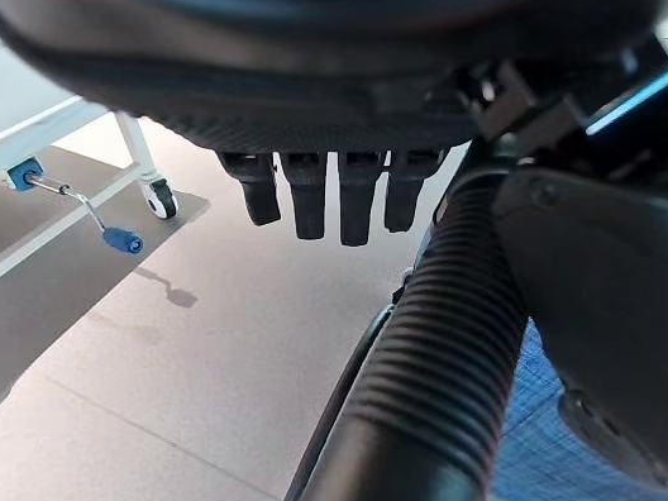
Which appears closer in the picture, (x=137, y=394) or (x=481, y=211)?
(x=481, y=211)

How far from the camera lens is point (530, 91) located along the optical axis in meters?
0.054

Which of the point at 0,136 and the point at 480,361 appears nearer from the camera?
the point at 480,361

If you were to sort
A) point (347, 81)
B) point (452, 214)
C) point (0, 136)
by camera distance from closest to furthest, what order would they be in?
1. point (347, 81)
2. point (452, 214)
3. point (0, 136)

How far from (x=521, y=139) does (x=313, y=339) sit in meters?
0.845

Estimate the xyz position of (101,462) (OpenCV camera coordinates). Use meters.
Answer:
(-0.411, 0.375, 0.662)

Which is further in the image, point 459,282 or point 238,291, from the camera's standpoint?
point 238,291

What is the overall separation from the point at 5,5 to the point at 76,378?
2.985 ft

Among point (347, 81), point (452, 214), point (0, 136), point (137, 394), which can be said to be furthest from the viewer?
point (137, 394)

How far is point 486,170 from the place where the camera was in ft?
0.251

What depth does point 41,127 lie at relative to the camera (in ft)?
1.930

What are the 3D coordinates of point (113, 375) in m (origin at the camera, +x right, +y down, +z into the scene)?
(-0.453, 0.256, 0.781)

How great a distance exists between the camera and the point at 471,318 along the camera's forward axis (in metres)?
0.061

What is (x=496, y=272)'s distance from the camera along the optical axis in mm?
65

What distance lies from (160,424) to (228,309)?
28.8 cm

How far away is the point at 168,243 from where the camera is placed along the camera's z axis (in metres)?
1.068

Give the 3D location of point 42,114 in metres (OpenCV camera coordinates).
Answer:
(-0.418, -0.193, 0.578)

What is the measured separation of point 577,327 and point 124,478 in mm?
807

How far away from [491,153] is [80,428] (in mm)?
875

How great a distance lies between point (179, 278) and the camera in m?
0.980

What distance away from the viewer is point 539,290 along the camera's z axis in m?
0.063

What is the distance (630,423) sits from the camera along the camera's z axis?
0.061m

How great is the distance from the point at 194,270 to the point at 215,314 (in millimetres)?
164
